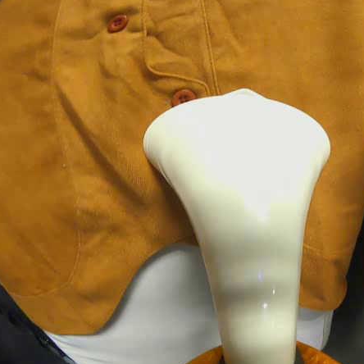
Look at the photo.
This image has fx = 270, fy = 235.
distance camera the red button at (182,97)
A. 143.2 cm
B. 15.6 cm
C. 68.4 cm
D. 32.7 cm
B
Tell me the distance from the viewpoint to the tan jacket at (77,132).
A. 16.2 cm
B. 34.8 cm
A
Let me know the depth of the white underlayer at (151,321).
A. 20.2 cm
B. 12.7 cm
A
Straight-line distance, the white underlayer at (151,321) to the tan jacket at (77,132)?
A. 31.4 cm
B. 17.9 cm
B
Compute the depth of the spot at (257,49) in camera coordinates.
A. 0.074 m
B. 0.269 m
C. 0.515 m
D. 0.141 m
D
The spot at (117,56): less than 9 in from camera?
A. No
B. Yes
B
